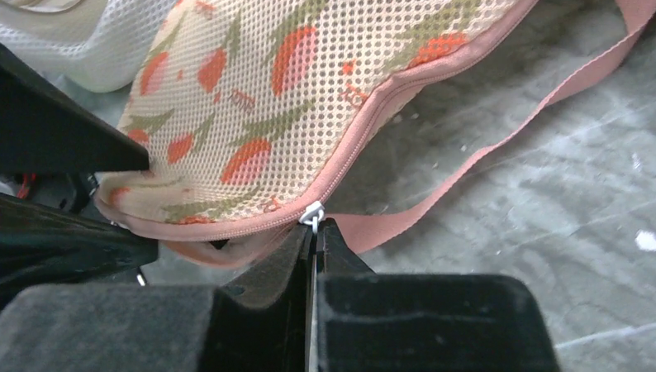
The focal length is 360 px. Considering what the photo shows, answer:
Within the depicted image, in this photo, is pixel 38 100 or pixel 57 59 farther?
pixel 57 59

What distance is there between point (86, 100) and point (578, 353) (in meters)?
0.379

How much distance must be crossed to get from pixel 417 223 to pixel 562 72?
0.090 metres

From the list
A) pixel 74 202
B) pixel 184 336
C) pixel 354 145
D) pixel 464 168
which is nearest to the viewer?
pixel 184 336

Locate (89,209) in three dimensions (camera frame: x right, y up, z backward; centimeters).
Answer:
(-18.9, -1.9, -28.6)

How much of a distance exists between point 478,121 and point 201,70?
0.461 feet

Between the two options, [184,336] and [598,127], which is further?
[598,127]

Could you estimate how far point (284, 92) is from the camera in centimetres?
15.1

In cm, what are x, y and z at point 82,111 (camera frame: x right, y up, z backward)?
(-11.6, 3.5, -16.8)

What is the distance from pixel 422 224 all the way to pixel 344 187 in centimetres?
4.5

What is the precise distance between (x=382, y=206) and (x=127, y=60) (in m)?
0.220

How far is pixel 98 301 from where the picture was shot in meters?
0.033

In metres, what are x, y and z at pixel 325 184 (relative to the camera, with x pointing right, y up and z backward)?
(-0.001, 0.001, -0.133)

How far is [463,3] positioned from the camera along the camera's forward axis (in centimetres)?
12.3

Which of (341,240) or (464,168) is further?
(464,168)

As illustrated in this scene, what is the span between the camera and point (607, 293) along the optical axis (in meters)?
0.135

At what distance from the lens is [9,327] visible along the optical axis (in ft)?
0.104

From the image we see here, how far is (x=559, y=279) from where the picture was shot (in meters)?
0.142

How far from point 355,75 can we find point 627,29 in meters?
0.113

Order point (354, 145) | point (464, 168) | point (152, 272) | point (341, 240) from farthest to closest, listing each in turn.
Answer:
point (152, 272) → point (464, 168) → point (354, 145) → point (341, 240)

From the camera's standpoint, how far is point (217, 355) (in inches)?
1.39

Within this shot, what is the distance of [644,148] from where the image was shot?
0.442 feet

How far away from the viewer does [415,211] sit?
0.169 metres
